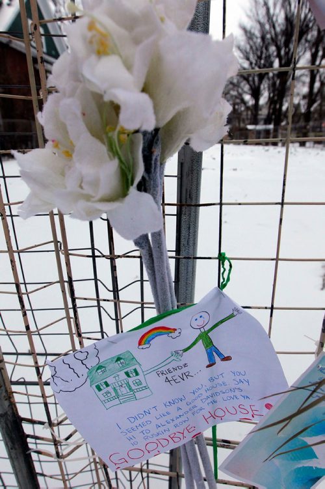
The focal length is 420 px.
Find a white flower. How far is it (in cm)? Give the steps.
Position in the image: (88, 168)
Opposite edges: (41, 114), (144, 232)
Size in the image = √((144 - 41)² + (232 - 114)²) = 157 px
Real size ≈ 14.3 cm
Distance = focal length × real size / size in the image = 420 × 14.3 / 157 = 38.3 cm
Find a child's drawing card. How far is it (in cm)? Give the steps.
Position in the image: (169, 379)
Opposite edges: (65, 413), (272, 346)
Size in the image = √((272 - 65)² + (413 - 346)²) = 218 px
Real size ≈ 28.9 cm
Distance = focal length × real size / size in the image = 420 × 28.9 / 218 = 55.7 cm
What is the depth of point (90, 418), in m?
0.56
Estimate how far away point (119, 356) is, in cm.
54.4
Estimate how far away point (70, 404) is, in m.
0.56
